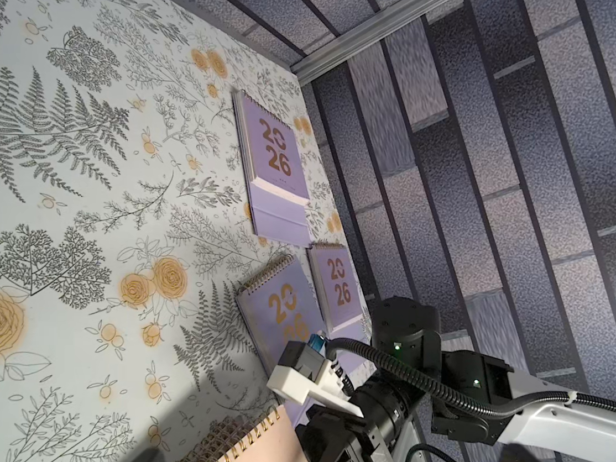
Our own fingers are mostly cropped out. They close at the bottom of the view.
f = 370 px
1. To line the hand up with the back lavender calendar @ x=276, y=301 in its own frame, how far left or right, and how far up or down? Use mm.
68 millimetres left; 193 millimetres down.
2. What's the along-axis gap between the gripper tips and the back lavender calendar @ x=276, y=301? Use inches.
13.8 inches.
